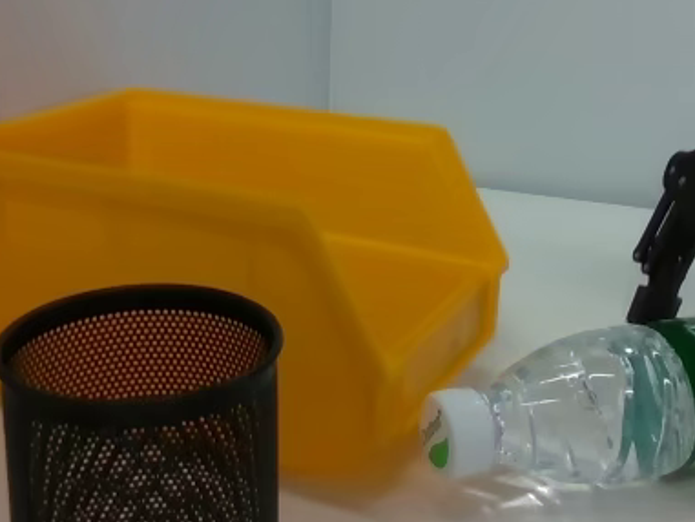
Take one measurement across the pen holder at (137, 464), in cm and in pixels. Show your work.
Real size ≈ 7.6 cm
Edges: (6, 447), (278, 447)
Size in pixels = 278 - 6 = 272 px
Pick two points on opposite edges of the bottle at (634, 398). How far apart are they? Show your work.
Real size ≈ 5.9 cm
Edges: (623, 326), (647, 481)
Size in pixels = √((647 - 623)² + (481 - 326)²) = 157 px
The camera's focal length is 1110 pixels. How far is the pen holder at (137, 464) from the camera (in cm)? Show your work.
Distance from the camera = focal length × real size / size in pixels = 1110 × 7.6 / 272 = 31.0 cm
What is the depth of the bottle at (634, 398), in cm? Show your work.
Distance from the camera = focal length × real size / size in pixels = 1110 × 5.9 / 157 = 41.7 cm
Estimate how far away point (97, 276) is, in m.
0.454
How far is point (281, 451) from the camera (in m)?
0.437
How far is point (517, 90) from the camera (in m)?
0.833
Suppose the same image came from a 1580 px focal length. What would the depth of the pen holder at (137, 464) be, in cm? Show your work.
Distance from the camera = focal length × real size / size in pixels = 1580 × 7.6 / 272 = 44.1 cm
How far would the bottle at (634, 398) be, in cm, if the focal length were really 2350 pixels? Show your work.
Distance from the camera = focal length × real size / size in pixels = 2350 × 5.9 / 157 = 88.3 cm
